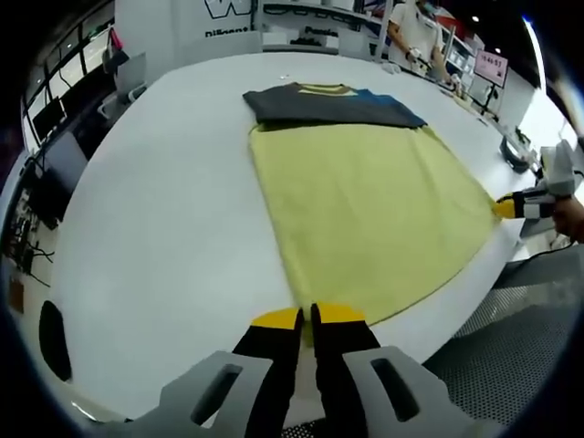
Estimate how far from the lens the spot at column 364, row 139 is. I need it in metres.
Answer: Around 0.243 m.
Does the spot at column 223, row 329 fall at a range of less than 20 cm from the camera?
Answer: yes
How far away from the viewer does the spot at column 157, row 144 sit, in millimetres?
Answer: The depth is 217 mm.
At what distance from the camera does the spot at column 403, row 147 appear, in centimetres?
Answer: Roughly 24.6 cm.
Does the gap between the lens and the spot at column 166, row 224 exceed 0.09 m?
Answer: yes
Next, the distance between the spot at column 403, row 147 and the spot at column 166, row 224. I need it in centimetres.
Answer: Roughly 31.9 cm.
